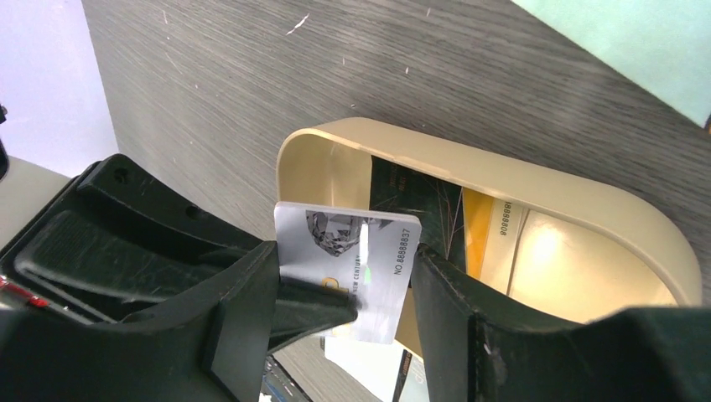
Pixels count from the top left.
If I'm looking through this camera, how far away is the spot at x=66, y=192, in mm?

Depth: 140 millimeters.

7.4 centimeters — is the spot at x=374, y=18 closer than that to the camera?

No.

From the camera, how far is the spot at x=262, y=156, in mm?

Looks like 295 millimeters.

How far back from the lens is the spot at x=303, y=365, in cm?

Roughly 38.9 centimeters from the viewpoint.

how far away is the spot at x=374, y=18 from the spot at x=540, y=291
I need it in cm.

They're about 14.9 centimeters apart.

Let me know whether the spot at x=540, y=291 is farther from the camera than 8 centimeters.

Yes.

